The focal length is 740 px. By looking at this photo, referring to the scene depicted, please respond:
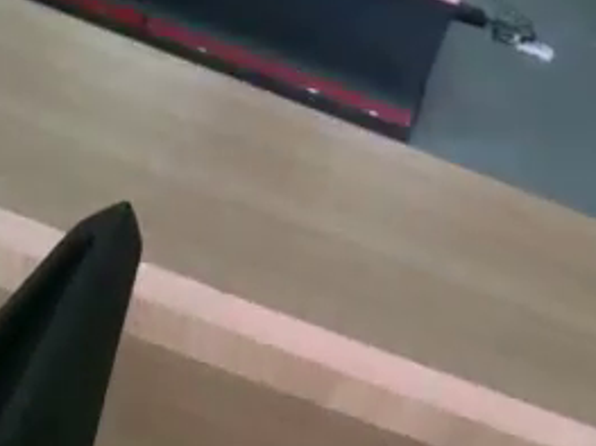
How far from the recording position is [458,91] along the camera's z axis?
2551 millimetres

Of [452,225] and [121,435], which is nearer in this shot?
[452,225]

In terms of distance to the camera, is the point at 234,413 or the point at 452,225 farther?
the point at 234,413

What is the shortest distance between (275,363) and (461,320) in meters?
0.274

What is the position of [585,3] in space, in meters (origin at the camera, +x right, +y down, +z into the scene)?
(1.367, -1.043, 3.452)

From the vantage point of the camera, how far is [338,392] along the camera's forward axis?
2.043 feet

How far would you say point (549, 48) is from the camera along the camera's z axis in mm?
2824

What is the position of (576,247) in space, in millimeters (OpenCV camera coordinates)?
(174, 16, 448)

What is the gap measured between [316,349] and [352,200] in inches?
4.09

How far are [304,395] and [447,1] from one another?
162.7 centimetres

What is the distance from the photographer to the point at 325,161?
44.7 cm

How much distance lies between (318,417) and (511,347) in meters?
0.279

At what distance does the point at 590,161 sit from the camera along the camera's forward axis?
243.7 centimetres

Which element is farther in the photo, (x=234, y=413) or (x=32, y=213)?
(x=234, y=413)

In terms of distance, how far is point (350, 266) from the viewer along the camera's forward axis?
0.390 meters

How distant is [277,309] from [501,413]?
0.407ft

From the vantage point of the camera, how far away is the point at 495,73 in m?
2.708

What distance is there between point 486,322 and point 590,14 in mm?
3368

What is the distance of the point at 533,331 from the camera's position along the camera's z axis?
0.388 meters

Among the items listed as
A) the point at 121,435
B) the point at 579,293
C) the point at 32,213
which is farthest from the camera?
the point at 121,435

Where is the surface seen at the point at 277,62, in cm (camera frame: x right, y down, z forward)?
(-5.4, -46.2, 218.3)

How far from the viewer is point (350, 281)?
0.381 meters

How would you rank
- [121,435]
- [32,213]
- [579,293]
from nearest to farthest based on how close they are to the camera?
1. [32,213]
2. [579,293]
3. [121,435]
